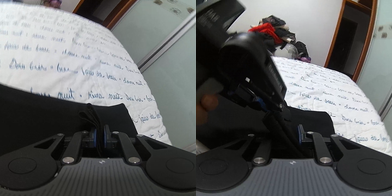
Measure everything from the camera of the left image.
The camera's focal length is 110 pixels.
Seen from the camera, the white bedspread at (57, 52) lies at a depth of 25.6 cm.
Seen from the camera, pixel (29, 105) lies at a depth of 14.4 cm.
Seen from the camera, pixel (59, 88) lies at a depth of 20.3 cm.
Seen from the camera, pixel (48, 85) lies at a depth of 19.3 cm.
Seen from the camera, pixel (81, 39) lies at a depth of 36.2 cm.
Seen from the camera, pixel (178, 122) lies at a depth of 57.4 cm.
